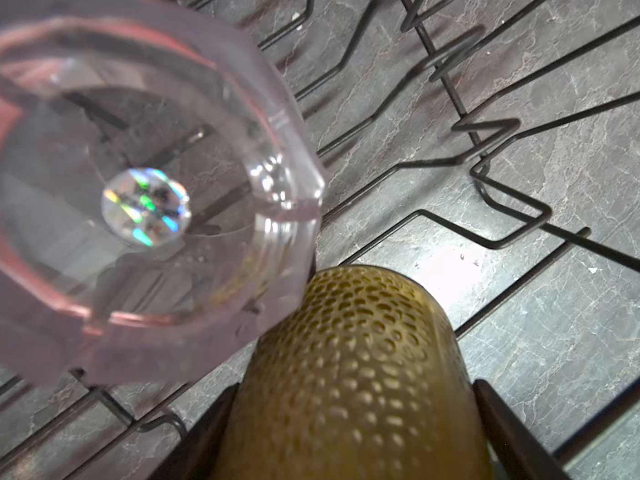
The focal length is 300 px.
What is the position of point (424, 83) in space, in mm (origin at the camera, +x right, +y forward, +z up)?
(61, 168, 85)

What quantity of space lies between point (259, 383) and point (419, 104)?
159mm

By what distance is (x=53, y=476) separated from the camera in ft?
0.641

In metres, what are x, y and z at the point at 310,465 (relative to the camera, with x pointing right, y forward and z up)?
(-0.001, 0.061, -0.040)

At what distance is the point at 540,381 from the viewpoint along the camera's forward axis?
21.4 cm

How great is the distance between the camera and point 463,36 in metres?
0.165

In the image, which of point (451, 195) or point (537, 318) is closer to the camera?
point (451, 195)

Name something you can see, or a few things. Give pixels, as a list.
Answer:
- dimpled amber glass (359, 381)
- clear glass (110, 181)

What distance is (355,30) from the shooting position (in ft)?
0.526

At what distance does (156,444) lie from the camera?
197 mm

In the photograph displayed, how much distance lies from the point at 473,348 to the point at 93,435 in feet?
0.773

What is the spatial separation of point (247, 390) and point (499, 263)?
0.180m

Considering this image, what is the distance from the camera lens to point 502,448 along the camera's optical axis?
70 millimetres

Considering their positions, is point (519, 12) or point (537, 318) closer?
point (519, 12)

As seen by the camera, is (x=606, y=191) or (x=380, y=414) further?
(x=606, y=191)

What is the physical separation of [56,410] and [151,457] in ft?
0.186

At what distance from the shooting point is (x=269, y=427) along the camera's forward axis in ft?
0.223

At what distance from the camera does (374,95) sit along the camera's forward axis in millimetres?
167
